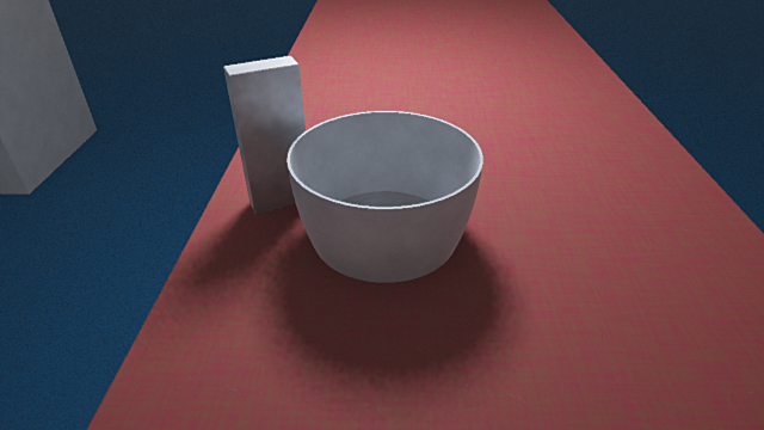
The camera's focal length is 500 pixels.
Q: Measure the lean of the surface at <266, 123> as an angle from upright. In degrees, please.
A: 0
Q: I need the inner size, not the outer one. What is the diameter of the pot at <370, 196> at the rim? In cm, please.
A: 17.7
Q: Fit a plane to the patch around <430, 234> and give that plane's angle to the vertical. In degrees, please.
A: 7
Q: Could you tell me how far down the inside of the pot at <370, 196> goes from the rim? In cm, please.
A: 9.3
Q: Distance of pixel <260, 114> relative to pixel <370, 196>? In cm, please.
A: 15.6
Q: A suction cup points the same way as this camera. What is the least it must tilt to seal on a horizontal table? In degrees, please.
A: 54
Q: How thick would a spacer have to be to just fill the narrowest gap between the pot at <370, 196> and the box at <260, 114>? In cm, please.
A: 1.1
